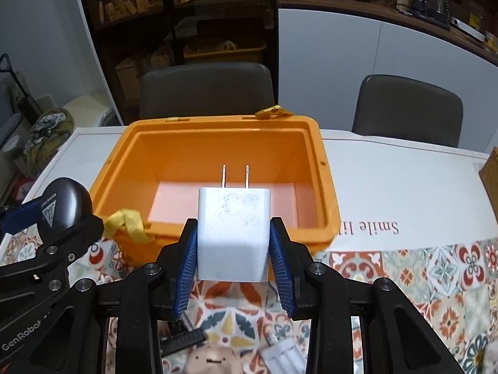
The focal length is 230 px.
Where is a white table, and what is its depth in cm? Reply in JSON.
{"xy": [400, 163], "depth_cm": 43.1}
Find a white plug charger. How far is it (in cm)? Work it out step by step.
Pixel: (233, 235)
Edge pixels: (231, 281), (234, 187)
Span in pixels = √((234 − 231)² + (281 − 187)²) = 94 px
Physical span ≈ 4.5 cm
Depth = focal length × physical span / span in pixels = 230 × 4.5 / 94 = 11.0 cm
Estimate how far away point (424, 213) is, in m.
0.338
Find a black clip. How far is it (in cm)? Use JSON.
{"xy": [185, 339], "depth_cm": 23.2}
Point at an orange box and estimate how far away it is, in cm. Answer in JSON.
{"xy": [321, 186], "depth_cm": 24.1}
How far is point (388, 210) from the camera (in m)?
0.359
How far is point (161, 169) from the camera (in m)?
0.413
